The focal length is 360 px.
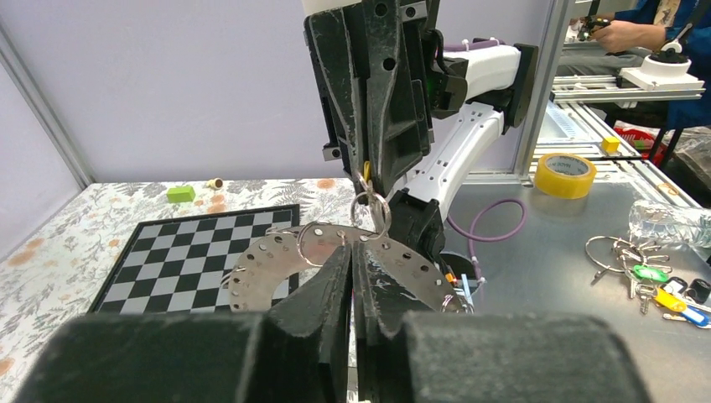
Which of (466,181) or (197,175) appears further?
(197,175)

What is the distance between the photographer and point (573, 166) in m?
0.74

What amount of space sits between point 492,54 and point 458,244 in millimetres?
311

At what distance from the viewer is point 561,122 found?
97.3cm

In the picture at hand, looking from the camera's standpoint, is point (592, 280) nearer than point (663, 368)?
No

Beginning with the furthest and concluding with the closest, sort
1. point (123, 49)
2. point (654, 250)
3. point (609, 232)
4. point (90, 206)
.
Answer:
1. point (90, 206)
2. point (123, 49)
3. point (609, 232)
4. point (654, 250)

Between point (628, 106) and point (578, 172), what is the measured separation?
1.805 ft

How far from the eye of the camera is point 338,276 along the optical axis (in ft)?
0.33

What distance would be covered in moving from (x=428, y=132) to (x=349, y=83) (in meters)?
0.07

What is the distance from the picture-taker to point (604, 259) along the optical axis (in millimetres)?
577

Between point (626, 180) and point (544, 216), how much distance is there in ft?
0.78

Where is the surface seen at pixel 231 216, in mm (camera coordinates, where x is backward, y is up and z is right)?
(-699, -21, -244)

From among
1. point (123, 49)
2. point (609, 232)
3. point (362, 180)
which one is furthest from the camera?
point (123, 49)

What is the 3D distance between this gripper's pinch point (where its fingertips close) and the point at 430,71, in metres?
0.24

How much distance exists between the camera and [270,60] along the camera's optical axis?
0.70m

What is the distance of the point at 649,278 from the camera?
1.758 feet

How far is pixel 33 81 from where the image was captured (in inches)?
29.01

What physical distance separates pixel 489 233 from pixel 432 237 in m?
0.22

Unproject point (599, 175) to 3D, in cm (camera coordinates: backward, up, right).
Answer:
(-76.9, 6.5, 52.3)

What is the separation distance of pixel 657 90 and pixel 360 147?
1274 mm

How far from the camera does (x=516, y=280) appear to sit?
557 millimetres

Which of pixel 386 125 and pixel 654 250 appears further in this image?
pixel 654 250

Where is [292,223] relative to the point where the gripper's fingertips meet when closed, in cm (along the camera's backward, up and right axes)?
(-52.2, -1.5, -11.9)

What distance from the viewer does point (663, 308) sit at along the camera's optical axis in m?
0.50

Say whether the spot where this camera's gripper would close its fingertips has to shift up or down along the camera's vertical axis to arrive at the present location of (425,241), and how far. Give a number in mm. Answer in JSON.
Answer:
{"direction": "down", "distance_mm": 29}

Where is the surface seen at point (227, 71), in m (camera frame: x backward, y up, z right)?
(-0.720, 0.268, -0.260)

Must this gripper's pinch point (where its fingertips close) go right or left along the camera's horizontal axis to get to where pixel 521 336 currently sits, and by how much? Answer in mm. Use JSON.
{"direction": "right", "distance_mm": 17}
